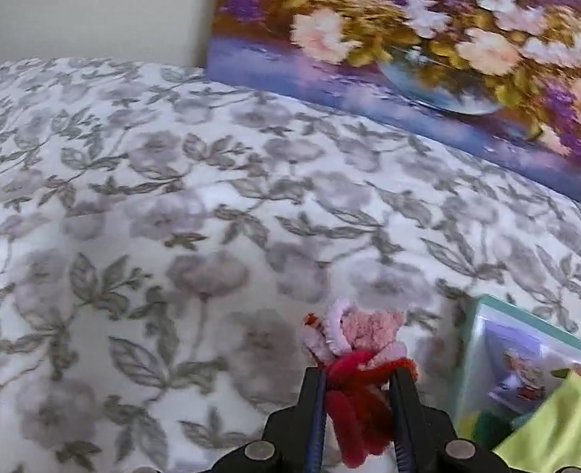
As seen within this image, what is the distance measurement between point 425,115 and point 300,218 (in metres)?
0.240

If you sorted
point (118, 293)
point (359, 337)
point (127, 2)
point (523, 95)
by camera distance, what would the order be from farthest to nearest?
point (127, 2) > point (523, 95) > point (118, 293) > point (359, 337)

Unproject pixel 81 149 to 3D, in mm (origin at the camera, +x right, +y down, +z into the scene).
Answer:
(-249, -107, 394)

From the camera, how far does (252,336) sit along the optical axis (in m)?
0.279

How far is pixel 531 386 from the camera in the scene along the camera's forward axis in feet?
0.746

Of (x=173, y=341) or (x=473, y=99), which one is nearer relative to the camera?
(x=173, y=341)

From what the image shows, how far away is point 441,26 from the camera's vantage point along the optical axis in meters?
0.381

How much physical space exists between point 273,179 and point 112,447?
0.282 metres

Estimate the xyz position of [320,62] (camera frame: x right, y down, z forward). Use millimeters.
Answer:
(31, -225, 453)

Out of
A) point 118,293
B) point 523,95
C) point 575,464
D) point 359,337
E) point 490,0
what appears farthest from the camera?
point 523,95

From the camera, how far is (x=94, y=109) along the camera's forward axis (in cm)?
44.5

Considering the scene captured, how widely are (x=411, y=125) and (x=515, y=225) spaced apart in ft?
0.624

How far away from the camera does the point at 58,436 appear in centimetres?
20.9

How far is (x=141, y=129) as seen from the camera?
0.423 meters

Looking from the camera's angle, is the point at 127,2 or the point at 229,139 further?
the point at 127,2

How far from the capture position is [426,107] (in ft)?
1.484

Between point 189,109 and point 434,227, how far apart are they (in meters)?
0.327

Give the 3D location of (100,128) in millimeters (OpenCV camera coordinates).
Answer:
(-240, -137, 420)

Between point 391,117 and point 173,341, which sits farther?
point 391,117

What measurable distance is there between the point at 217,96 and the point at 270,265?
0.275 meters

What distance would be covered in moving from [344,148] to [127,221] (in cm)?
25.2

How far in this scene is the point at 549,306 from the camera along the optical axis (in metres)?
0.327

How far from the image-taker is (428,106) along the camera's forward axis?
0.450 metres
